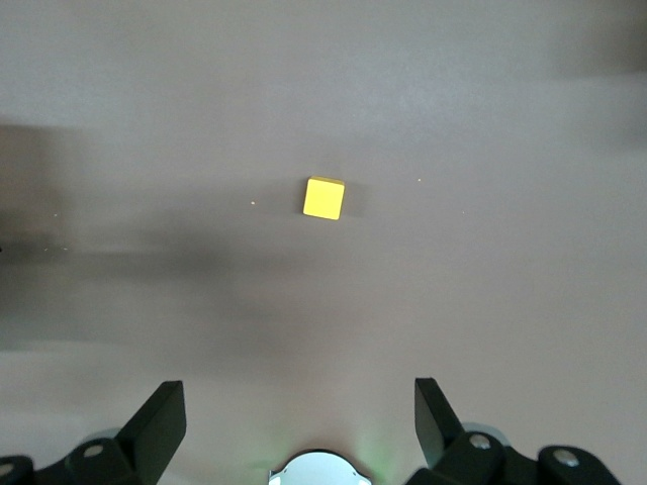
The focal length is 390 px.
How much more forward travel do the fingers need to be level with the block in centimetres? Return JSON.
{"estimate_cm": 37.8}

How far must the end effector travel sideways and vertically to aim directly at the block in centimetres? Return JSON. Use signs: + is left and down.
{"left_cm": -1.2, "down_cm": -7.8}

